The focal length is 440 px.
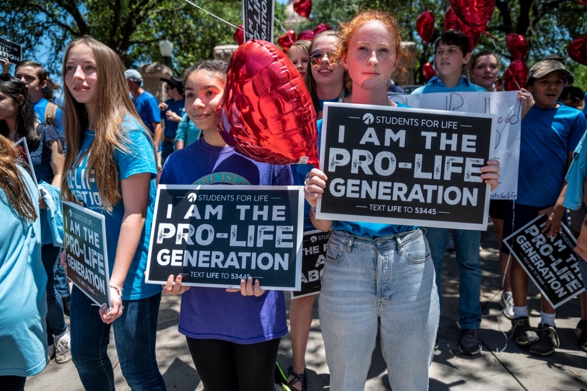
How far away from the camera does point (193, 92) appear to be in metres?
1.92

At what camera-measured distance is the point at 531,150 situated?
3447 mm

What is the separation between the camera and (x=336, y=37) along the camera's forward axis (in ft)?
8.80

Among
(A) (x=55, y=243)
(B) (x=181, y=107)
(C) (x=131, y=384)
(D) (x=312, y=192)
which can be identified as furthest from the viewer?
(B) (x=181, y=107)

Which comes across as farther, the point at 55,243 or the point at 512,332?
the point at 512,332

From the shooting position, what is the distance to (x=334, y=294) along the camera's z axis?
5.87 ft

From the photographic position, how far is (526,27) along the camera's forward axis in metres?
10.1

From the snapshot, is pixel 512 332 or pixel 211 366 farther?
pixel 512 332

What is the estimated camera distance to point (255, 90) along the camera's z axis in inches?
66.0

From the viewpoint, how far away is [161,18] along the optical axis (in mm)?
16219

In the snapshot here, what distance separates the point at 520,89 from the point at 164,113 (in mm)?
5238

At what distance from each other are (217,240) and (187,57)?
1611 cm

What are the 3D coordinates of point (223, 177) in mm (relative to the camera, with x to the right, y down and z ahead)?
(-300, -76, 1900)

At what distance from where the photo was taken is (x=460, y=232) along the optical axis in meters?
3.24

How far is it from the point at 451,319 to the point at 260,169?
275cm

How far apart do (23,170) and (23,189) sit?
169 millimetres

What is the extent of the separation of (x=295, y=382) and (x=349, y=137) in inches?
70.3

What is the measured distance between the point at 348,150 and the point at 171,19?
1619cm

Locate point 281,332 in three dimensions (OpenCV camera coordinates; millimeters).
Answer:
(-52, 585, 1894)

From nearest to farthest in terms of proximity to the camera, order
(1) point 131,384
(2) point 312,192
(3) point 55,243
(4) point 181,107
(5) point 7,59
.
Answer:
(2) point 312,192
(1) point 131,384
(3) point 55,243
(5) point 7,59
(4) point 181,107

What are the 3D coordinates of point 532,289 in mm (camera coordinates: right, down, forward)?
(2506, 987, 4633)

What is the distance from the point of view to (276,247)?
5.86ft

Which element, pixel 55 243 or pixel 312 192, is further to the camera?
pixel 55 243
